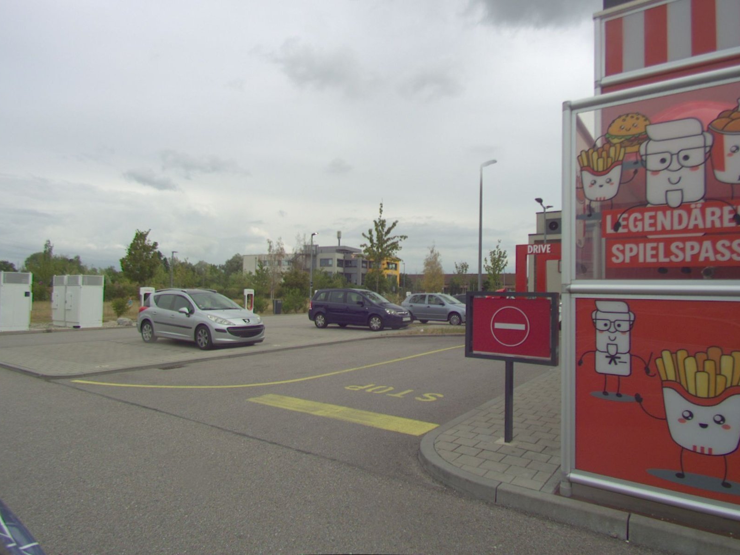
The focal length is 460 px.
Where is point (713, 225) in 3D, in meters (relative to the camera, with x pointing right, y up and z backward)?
(1.96, 0.29, -2.69)

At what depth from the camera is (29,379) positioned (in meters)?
7.53

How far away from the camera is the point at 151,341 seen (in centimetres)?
1274

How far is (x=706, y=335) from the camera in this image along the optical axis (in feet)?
8.78

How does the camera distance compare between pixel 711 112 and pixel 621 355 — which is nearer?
pixel 711 112

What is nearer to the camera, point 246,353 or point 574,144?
point 574,144

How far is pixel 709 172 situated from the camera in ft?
8.90

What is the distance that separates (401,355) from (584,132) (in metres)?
8.21

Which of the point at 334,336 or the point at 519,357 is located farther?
the point at 334,336

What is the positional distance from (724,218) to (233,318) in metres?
10.7

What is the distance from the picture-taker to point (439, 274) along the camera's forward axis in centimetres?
7402

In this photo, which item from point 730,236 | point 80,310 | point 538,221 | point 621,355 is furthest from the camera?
point 538,221

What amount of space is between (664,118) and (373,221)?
1864 centimetres

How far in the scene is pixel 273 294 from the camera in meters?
62.6

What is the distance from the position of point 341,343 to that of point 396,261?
345 inches

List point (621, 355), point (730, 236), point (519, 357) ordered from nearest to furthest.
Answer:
point (730, 236) < point (621, 355) < point (519, 357)

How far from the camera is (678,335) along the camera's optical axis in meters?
2.73

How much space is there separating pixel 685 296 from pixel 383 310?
48.6ft

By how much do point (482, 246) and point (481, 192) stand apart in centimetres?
188

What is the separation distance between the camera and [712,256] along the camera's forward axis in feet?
8.77

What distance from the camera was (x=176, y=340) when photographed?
1204cm

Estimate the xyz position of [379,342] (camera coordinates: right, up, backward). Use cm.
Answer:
(31, -196, -1440)

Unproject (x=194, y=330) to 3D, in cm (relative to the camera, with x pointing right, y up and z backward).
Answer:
(-450, -132, -1166)
